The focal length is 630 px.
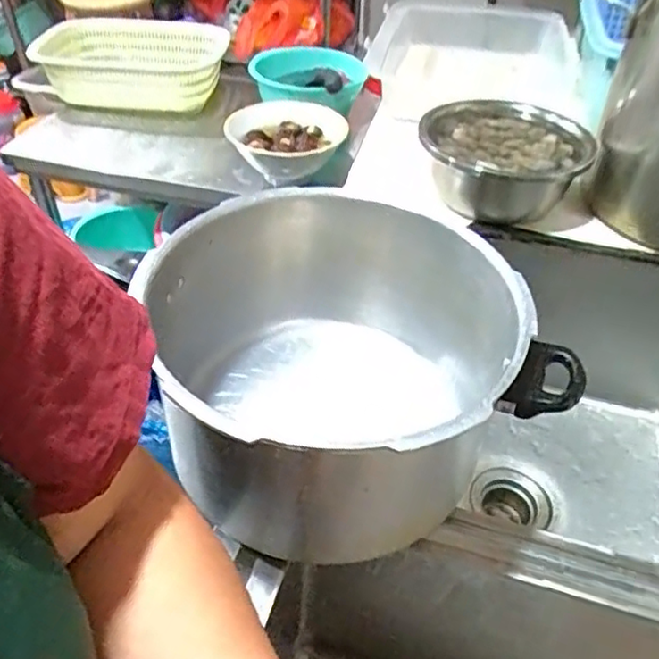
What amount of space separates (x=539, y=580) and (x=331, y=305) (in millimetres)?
327

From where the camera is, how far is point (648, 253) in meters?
0.82

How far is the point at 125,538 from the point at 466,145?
714 mm

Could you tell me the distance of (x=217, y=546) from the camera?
0.35 metres

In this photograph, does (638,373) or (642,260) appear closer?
(642,260)

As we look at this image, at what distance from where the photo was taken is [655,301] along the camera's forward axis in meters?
0.86

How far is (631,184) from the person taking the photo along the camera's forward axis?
0.83 metres

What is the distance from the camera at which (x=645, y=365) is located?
37.57 inches

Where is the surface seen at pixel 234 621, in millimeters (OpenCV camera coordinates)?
(-50, 153, 328)

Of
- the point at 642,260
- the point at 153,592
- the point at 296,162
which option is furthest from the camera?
the point at 296,162

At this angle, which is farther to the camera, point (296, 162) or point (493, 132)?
point (296, 162)

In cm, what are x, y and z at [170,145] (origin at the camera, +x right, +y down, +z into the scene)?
(-28.8, -33.1, 112.9)

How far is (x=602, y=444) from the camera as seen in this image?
975 mm

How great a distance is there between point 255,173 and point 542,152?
446 mm

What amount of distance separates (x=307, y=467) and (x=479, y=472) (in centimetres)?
62.5

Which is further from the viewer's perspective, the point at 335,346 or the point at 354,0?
the point at 354,0

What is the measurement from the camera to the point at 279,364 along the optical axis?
0.66 metres

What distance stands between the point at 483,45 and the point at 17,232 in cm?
155.3

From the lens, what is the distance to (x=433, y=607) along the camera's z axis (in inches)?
23.02

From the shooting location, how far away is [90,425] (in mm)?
275

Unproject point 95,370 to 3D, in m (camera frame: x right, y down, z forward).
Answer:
(-0.106, 0.018, 0.284)

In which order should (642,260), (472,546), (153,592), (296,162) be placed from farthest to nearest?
(296,162) > (642,260) > (472,546) > (153,592)

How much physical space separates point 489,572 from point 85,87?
45.32 inches
